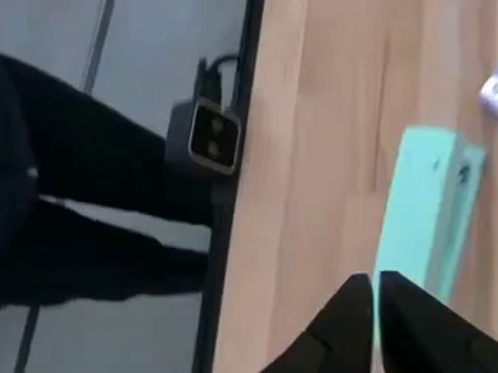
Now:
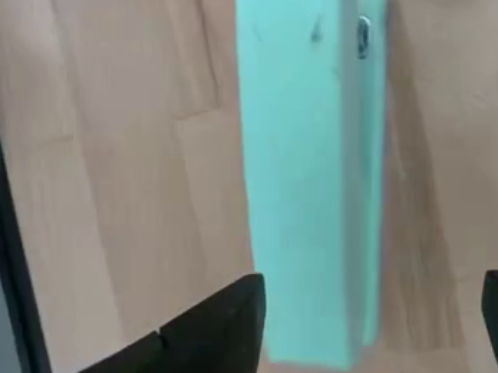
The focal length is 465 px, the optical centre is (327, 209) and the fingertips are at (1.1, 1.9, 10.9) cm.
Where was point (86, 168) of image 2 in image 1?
[283, 213]
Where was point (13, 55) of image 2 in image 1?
[263, 139]
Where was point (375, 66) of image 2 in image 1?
[469, 190]
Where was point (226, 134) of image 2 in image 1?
[374, 209]
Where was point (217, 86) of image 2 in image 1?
[375, 179]
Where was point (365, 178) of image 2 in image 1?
[448, 253]
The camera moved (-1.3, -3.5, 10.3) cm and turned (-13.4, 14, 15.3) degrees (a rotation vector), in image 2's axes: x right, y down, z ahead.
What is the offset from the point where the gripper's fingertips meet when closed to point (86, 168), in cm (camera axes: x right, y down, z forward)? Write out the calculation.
Match in image 1: (283, 213)
Lens distortion: small
With the camera's turn undone = (283, 213) rotated by (13.4, -14, -15.3) degrees = (149, 129)
Parallax in x = 149 − 86 = 63 px
Pixels from centre = 149 − 327 = -178 px
Depth = (focal length × move right − pixels from centre × move ahead) / parallax = (465 × (-1.3) − (-178) × 10.3) / 63 = (-604.5 − (-1833.4)) / 63 = 1228.9 / 63 = 19.5 cm
Right of the camera = (x − centre x) × depth / focal length = (86 − 327) × 19.5 / 465 = -10.1 cm
Down from the camera = (y − centre y) × depth / focal length = (168 − 209) × 19.5 / 465 = -1.7 cm
Offset = (right, down, depth) − fingertips = (-10.1, -1.7, 19.5) − (1.1, 1.9, 10.9) = (-11.2, -3.6, 8.6) cm
Between the fingers? no
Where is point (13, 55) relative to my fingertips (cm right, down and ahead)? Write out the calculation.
Match in image 1: (263, 139)
Lens distortion: small
With the camera's turn undone = (263, 139) rotated by (13.4, -14, -15.3) degrees = (98, 52)
Parallax in x = 98 − 13 = 85 px
Pixels from centre = 98 − 327 = -229 px
Depth = (focal length × move right − pixels from centre × move ahead) / parallax = (465 × (-1.3) − (-229) × 10.3) / 85 = (-604.5 − (-2358.7)) / 85 = 1754.2 / 85 = 20.6 cm
Right of the camera ≈ -14.1 cm
Down from the camera ≈ -7.0 cm
Offset = (right, down, depth) − fingertips = (-14.1, -7.0, 20.6) − (1.1, 1.9, 10.9) = (-15.2, -8.9, 9.7) cm
Between the fingers? no
